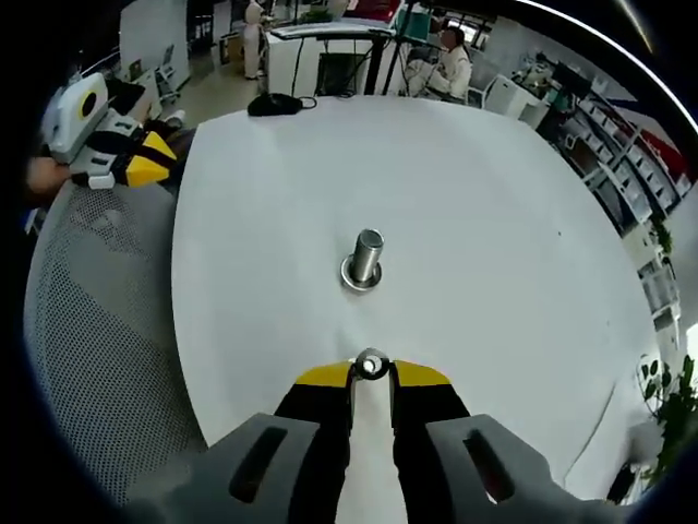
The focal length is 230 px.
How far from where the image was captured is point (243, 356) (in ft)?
0.54

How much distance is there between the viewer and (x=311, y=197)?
0.26 meters

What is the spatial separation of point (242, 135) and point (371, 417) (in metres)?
0.43

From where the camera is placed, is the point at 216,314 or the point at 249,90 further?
the point at 249,90

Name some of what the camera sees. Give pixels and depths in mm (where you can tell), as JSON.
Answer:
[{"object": "mesh chair", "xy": [98, 318]}, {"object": "washer", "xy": [362, 276], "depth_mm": 192}, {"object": "white table", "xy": [492, 217], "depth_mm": 296}]

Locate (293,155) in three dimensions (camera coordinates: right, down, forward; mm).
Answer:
(-100, -151, 296)

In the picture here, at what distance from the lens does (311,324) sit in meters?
0.19

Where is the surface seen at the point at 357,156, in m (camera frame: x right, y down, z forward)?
(-0.009, -0.152, 0.312)

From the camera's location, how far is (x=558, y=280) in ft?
0.87

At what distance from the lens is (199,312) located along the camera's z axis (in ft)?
0.57

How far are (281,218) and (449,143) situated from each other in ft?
1.15

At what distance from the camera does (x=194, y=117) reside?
5.918 ft

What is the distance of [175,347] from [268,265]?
0.14 metres

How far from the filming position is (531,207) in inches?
13.27

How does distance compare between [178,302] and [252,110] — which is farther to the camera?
[252,110]

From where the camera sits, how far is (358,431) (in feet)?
0.49

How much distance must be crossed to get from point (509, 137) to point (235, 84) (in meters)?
3.91

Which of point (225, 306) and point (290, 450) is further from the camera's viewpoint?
point (225, 306)
